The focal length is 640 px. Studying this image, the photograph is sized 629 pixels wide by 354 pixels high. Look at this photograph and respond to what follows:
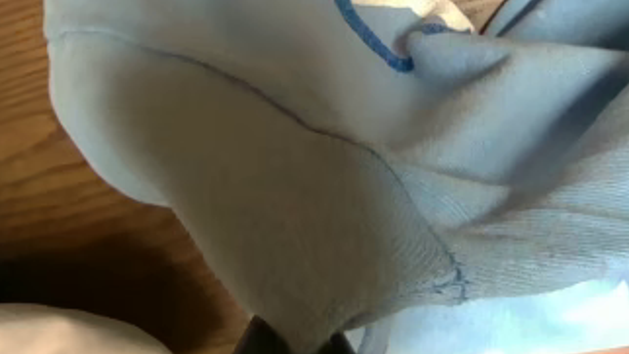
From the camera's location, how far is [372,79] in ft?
0.791

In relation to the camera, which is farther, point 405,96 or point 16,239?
point 16,239

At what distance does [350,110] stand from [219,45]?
5.5cm

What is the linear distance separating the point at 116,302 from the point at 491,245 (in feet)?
0.570

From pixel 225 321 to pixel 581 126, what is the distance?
175 mm

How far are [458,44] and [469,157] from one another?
0.141 feet

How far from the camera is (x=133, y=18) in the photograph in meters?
0.226

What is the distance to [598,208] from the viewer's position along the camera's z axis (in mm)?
227

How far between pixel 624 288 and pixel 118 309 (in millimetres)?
221

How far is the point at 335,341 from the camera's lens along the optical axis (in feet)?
0.272

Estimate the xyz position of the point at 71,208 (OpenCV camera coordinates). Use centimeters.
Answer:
(-11.2, 1.4, 29.1)

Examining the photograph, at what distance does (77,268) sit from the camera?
0.982 feet

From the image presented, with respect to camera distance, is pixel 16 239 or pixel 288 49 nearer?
pixel 288 49

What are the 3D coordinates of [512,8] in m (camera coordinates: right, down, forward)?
(0.077, -0.065, 0.243)

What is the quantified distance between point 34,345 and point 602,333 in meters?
0.220

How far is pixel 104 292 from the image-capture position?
11.86 inches

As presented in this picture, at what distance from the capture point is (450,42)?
0.781ft

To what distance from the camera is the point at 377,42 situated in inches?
9.47

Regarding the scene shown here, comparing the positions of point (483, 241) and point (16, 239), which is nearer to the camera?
point (483, 241)

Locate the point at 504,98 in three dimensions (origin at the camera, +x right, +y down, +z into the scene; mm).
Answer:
(70, -29, 235)

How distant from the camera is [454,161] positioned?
24.0cm
